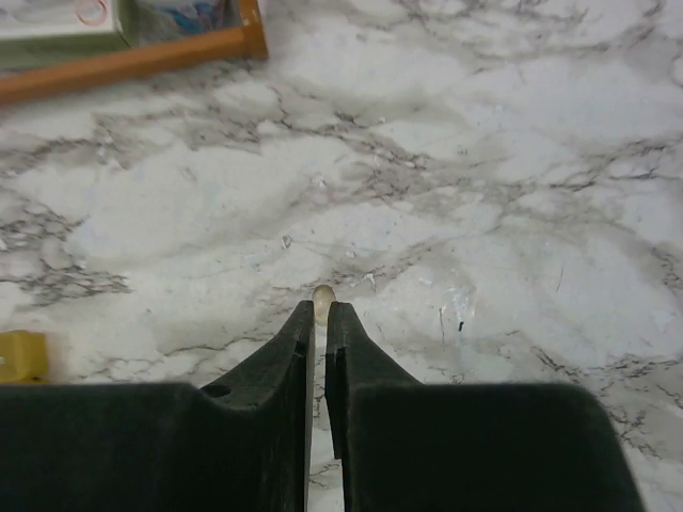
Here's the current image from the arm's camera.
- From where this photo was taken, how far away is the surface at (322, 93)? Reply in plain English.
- Around 28.4 centimetres.
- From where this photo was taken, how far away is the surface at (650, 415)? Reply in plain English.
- Around 25.6 centimetres.
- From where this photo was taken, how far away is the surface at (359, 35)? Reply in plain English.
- Around 29.1 centimetres.
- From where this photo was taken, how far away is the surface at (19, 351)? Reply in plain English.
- Around 23.3 centimetres.
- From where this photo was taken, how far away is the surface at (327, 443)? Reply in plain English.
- Around 25.1 centimetres.
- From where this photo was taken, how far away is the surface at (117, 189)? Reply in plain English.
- Around 27.2 centimetres.
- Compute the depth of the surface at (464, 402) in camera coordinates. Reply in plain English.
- The camera is 3.3 centimetres from the surface at (464, 402).
